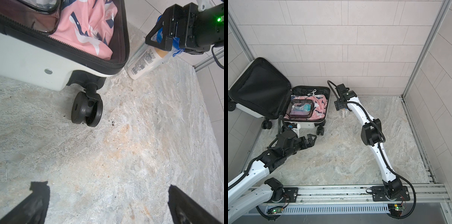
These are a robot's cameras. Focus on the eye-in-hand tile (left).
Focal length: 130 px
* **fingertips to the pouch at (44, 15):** 25.3 centimeters
